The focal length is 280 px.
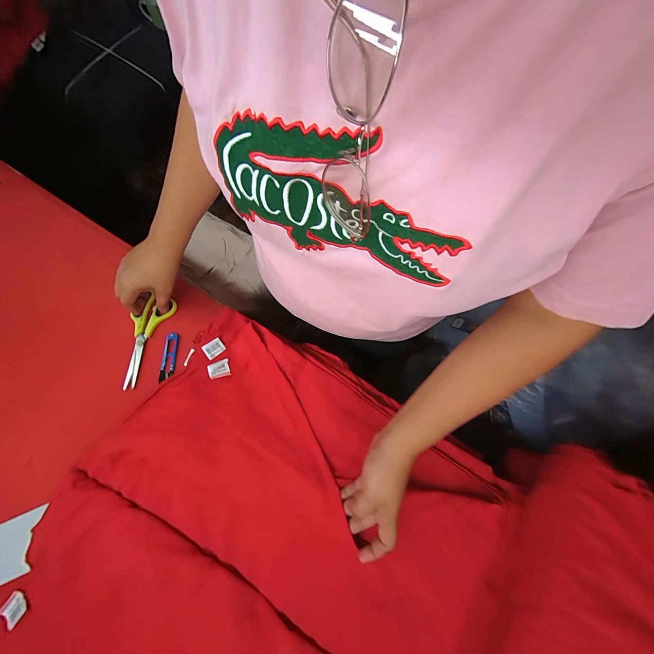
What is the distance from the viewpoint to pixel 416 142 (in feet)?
0.525

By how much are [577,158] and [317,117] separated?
0.142 meters

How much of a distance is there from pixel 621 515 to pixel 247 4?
674 millimetres

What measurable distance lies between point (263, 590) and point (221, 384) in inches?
11.45

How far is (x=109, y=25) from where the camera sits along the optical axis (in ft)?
3.589

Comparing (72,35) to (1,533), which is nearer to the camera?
(1,533)

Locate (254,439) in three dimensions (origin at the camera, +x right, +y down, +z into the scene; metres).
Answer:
(-0.108, 0.169, 0.420)

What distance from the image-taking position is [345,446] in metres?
0.439

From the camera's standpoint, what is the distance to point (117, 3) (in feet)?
3.579

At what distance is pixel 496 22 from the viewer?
0.385ft

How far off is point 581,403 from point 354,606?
2.535 ft

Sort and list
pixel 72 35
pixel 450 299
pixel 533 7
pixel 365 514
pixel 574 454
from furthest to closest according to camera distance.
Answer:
pixel 72 35, pixel 574 454, pixel 365 514, pixel 450 299, pixel 533 7

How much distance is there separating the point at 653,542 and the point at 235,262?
945mm

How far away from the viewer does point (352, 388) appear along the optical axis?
47.9 cm

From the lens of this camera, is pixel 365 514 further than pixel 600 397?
No

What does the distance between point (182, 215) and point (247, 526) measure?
475 mm

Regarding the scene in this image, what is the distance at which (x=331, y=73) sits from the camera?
0.481 feet

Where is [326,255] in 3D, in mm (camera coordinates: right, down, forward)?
(0, -65, 254)

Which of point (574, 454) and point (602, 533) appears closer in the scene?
point (602, 533)

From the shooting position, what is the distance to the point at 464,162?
15.5 cm

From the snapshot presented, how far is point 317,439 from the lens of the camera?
438 mm

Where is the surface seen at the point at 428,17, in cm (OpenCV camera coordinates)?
(4.5, -13.7, 12.4)

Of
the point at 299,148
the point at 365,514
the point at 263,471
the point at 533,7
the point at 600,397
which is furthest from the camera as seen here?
the point at 600,397
